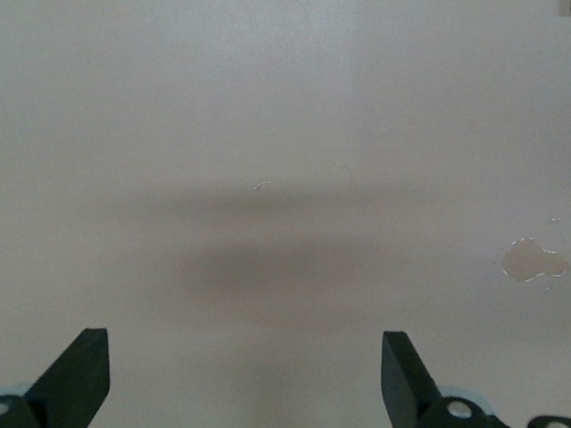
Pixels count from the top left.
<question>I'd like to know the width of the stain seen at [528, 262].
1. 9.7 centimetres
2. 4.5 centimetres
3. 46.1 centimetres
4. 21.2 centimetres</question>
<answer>2</answer>
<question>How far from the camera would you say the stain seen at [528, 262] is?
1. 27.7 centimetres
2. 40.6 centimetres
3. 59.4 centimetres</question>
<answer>3</answer>
